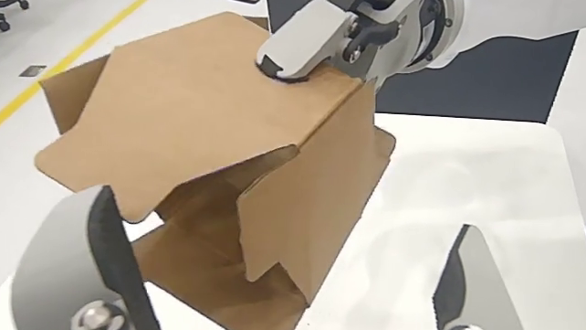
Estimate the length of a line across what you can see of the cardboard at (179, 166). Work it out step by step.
Actual size ≈ 14.5 cm
Edges: (44, 91), (336, 255)
Size in the image = sqrt((336 - 44)^2 + (255 - 91)^2) = 335 px
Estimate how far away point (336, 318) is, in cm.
40.5
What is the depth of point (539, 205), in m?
0.46
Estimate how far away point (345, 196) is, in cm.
22.0
